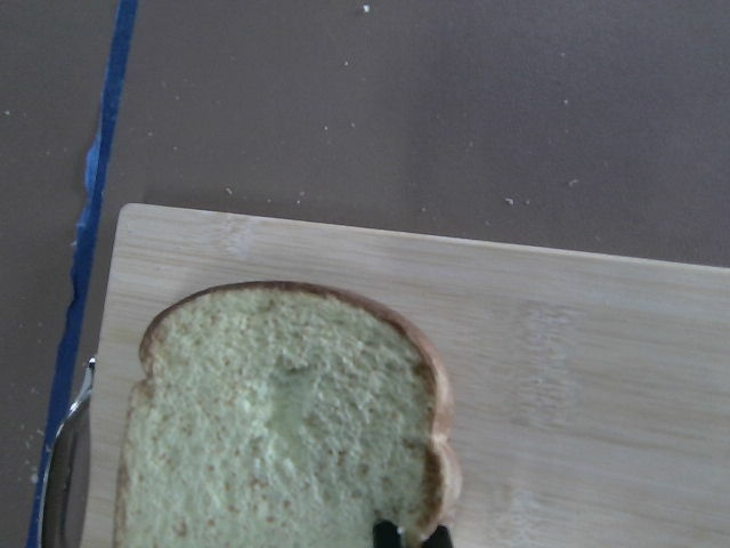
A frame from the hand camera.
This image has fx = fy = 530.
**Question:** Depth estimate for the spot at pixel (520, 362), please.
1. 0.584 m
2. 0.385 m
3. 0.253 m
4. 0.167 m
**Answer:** 4

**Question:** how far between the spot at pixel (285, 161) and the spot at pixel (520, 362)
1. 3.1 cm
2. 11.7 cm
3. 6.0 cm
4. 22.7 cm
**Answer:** 2

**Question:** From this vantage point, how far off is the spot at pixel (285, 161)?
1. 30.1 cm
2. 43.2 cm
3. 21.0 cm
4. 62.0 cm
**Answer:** 3

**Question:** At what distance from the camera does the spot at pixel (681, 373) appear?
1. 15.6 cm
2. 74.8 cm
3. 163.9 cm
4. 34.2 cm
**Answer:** 1

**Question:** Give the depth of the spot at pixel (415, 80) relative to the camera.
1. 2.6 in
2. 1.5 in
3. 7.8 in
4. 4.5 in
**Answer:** 3

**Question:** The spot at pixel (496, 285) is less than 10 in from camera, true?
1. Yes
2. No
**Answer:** 1

